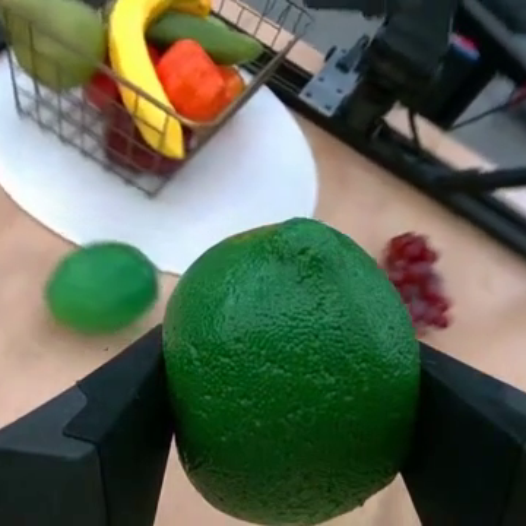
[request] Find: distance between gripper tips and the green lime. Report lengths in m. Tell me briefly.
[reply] The gap is 0.032 meters.
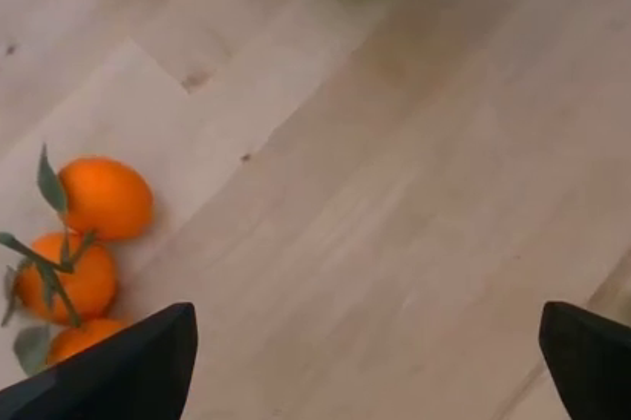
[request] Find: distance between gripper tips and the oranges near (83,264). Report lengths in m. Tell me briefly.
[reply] The gap is 0.161 meters.
